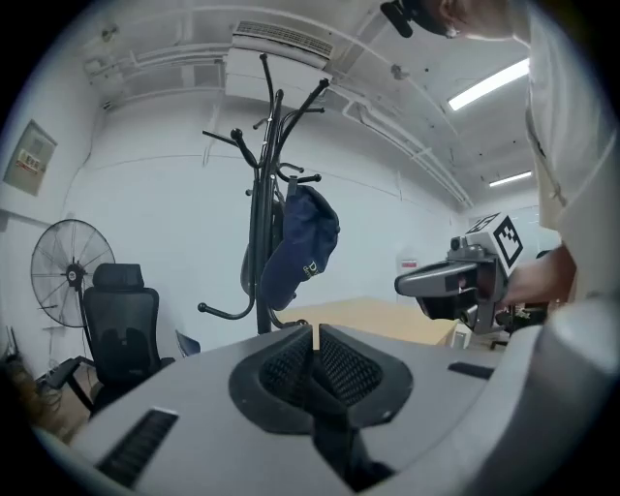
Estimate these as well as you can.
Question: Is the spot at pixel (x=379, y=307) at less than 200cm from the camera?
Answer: Yes

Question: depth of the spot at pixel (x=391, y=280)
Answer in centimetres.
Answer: 175.6cm, roughly.

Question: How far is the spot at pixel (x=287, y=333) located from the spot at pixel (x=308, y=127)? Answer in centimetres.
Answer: My estimate is 209.4cm.

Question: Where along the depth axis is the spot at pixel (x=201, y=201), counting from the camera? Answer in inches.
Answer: Close to 40.2in.

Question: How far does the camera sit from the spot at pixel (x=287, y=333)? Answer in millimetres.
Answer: The spot at pixel (x=287, y=333) sits about 92mm away.

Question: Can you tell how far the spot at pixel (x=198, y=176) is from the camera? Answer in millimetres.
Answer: The depth is 1016mm.

